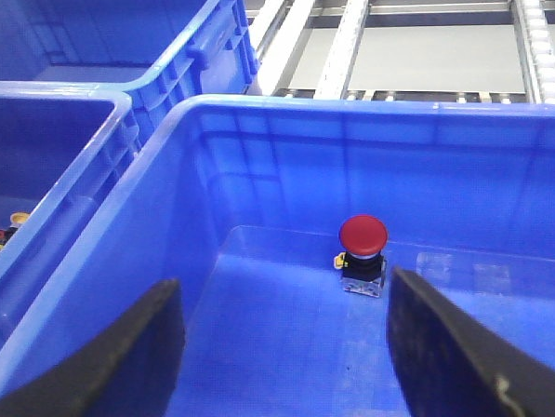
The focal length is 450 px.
[request] Quick one: fingertip distance to the supply crate at (58, 149)?
[reply] ~0.418 m
